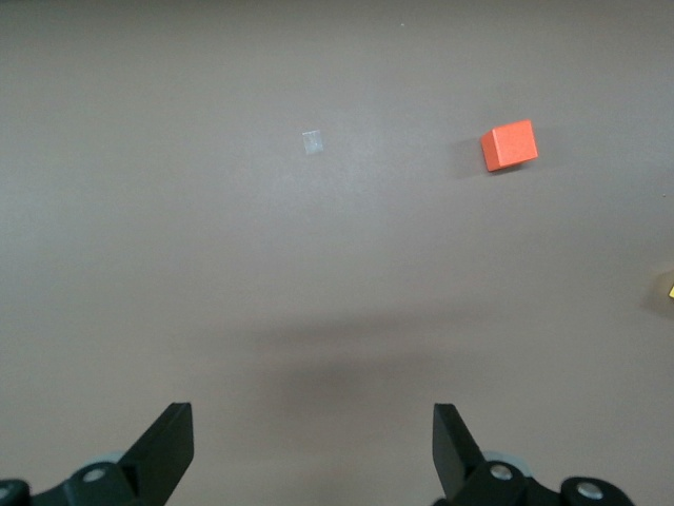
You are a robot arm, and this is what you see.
pixel <266, 43> z-depth (metres) = 0.55
pixel <550, 17> depth (metres) = 0.54
pixel <270, 419> depth estimate (metres) = 0.59
pixel <476, 458> z distance from camera (metres) = 0.12
